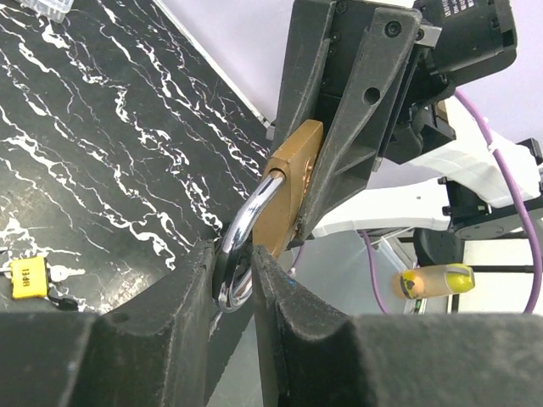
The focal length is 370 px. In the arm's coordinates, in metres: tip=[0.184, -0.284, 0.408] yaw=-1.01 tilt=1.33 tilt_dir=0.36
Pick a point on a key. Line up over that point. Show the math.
Key: at (60, 273)
Where the gripper would land: (231, 250)
Error right in the image ≈ 0.022 m (measured parallel to the ground, though from here the point appears left of the landing spot)
Error up in the image ≈ 0.055 m (measured parallel to the ground, though from here the point appears below the landing spot)
Image right, in the arm's axes = (cos(yaw), sin(yaw)) = (cos(-1.01), sin(-1.01)) = (0.532, -0.847)
Image up, in the arm's axes = (-sin(yaw), cos(yaw)) = (0.847, 0.532)
Move = error right × image right + error up × image up = 0.022 × (0.532, -0.847) + 0.055 × (0.847, 0.532) = (0.058, 0.011) m
Target = tip + move = (0.184, -0.284) + (0.058, 0.011) = (0.242, -0.273) m
Length of the move = √(0.058² + 0.011²) = 0.059 m
Lined up before moving (within 0.02 m)? 0.059 ≥ 0.02, so no
